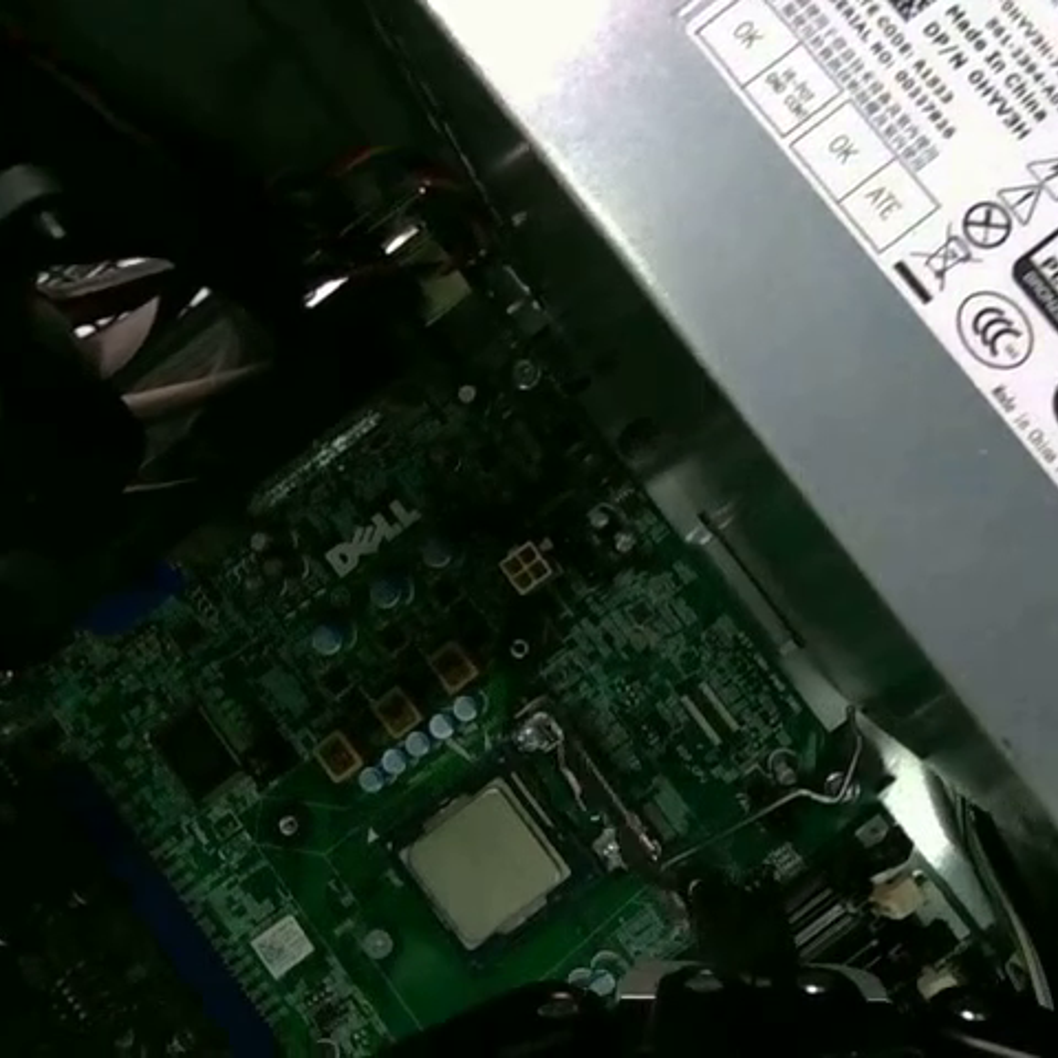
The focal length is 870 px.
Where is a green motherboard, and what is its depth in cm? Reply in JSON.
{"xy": [444, 699], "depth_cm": 22.2}
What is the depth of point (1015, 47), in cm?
8.3
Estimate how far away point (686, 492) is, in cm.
22.9
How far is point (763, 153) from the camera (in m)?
0.08
